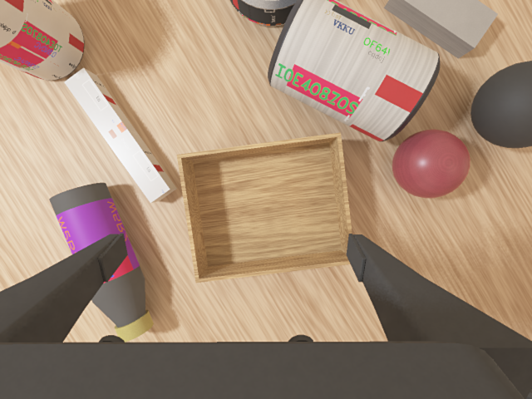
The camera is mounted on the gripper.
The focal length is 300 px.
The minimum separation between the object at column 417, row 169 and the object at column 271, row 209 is 4.4 cm.
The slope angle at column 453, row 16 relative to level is 0°.
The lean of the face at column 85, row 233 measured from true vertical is 77°.
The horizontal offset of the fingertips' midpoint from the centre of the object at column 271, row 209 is 0.9 cm.
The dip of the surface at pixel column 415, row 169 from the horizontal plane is 48°.
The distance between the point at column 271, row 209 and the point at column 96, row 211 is 15.0 cm.
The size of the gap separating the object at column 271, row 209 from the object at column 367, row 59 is 0.9 cm.
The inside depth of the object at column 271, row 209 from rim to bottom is 3.5 cm.
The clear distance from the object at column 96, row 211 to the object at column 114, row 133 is 2.4 cm.
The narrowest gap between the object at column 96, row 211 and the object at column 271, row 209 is 5.2 cm.
